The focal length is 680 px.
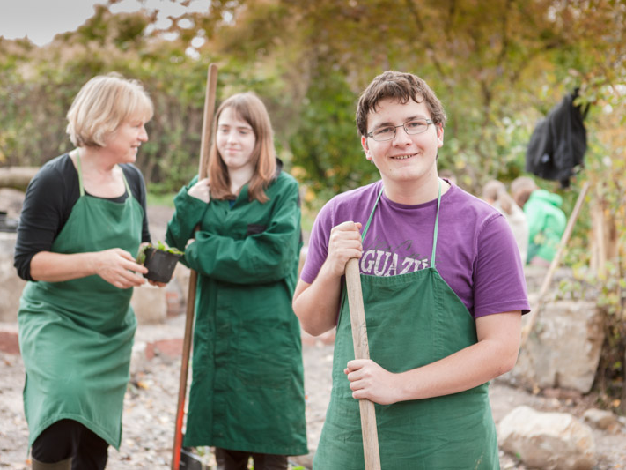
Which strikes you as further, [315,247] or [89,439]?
[89,439]

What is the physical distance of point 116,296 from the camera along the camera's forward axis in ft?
9.61

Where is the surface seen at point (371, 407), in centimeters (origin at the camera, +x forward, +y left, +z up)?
(179, -15, -46)

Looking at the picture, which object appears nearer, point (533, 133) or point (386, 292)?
point (386, 292)

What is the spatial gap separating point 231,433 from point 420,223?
162 centimetres

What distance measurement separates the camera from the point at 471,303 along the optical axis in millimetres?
1858

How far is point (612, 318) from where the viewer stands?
552 centimetres

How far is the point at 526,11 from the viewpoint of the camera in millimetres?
9678

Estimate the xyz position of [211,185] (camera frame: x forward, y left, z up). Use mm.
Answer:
(3171, 474, 231)

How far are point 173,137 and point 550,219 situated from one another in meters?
4.63

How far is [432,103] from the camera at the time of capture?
1.93 m

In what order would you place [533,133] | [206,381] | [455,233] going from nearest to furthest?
1. [455,233]
2. [206,381]
3. [533,133]

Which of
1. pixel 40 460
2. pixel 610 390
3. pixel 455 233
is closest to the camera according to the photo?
pixel 455 233

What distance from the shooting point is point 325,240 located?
2057mm

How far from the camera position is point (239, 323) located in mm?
3062

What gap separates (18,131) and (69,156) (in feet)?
18.4

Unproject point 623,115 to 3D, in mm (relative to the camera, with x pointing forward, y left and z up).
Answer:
(5079, -2327, 896)

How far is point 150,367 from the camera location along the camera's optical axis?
5427mm

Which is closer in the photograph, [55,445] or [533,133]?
[55,445]

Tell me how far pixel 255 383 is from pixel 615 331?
141 inches

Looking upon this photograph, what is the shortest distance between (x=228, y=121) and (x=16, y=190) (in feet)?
16.2

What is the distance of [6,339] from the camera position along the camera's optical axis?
5105 millimetres

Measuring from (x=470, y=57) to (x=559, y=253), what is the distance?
4.11 metres
